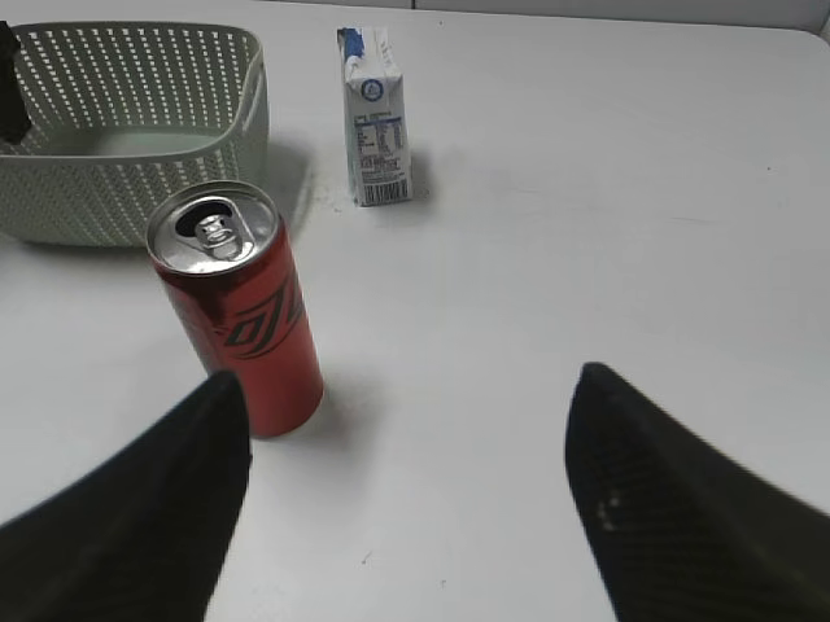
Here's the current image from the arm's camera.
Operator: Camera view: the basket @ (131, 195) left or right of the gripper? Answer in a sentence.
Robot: Relative to my fingers, the basket @ (131, 195) is on my left.
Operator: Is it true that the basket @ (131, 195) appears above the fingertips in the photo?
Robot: Yes.
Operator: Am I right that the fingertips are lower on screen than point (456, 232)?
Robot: Yes.
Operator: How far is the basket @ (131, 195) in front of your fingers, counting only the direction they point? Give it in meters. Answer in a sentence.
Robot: The approach depth from the fingertips to the basket @ (131, 195) is about 0.281 meters.
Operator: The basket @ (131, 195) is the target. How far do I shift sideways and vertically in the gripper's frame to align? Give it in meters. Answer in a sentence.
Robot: To line the gripper up with the basket @ (131, 195) in its own frame, it should move 0.164 meters to the left and 0.036 meters down.
